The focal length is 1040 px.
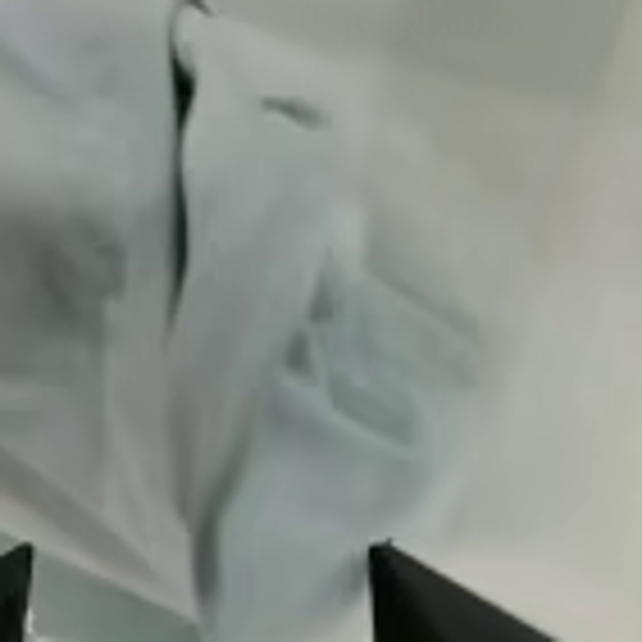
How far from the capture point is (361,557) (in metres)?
0.22

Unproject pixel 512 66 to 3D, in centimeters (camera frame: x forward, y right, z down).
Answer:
(20.6, 3.6, -4.8)

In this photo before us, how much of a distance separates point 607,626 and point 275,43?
13.4 centimetres

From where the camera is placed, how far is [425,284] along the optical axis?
21.4cm

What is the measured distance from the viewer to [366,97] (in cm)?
21.4

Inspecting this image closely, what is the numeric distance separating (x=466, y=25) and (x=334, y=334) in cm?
6.5

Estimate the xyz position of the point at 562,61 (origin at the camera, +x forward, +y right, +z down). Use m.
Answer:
(0.204, 0.044, -0.048)

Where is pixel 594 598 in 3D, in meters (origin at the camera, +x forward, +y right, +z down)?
(0.212, 0.053, 0.055)

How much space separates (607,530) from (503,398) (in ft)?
0.11

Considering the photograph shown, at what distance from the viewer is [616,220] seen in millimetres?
204

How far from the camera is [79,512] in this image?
23.9cm

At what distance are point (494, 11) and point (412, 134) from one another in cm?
2.7

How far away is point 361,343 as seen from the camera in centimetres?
21.5

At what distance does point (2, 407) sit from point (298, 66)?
0.10m

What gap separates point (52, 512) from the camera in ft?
0.79

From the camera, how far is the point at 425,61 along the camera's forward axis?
0.21 meters

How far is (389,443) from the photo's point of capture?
0.704 feet
